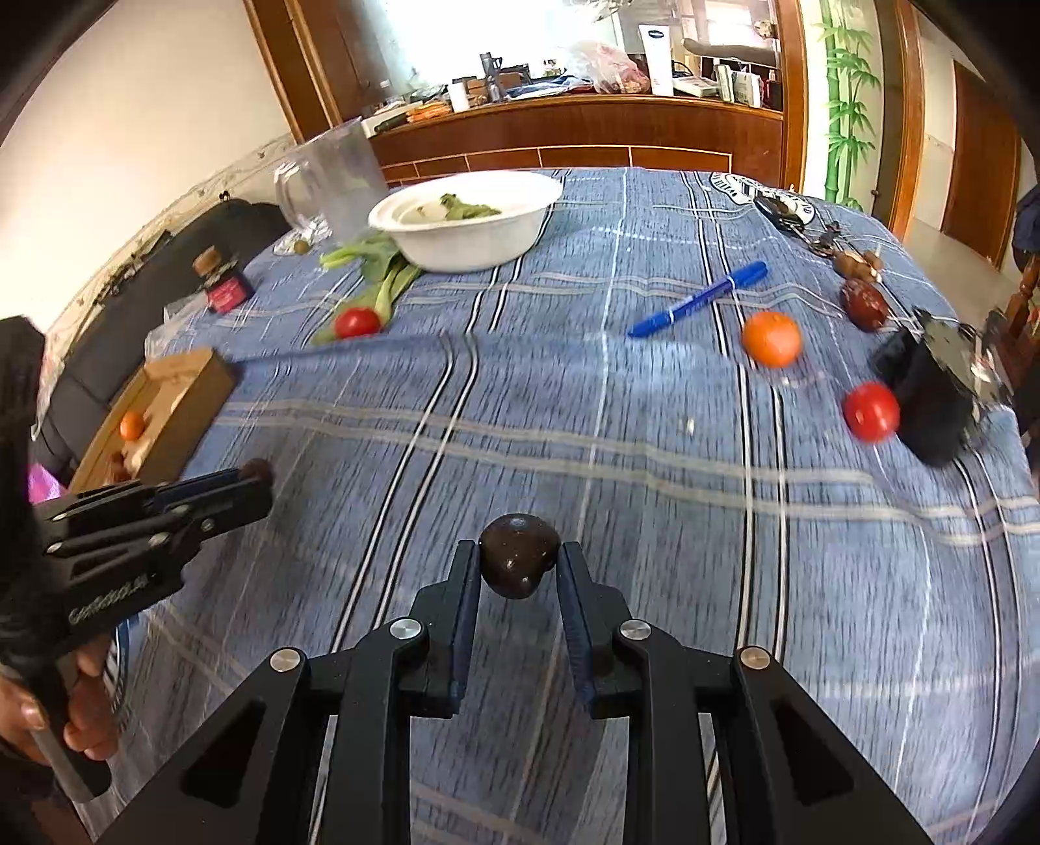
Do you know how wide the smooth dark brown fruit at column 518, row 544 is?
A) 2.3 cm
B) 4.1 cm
A
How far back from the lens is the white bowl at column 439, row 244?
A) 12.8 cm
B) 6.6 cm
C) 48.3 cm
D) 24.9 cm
D
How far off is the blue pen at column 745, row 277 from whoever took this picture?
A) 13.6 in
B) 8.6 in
B
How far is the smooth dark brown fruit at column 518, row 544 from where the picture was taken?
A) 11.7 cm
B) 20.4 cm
A
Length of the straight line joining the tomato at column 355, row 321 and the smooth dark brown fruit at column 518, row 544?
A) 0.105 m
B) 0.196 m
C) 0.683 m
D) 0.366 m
B
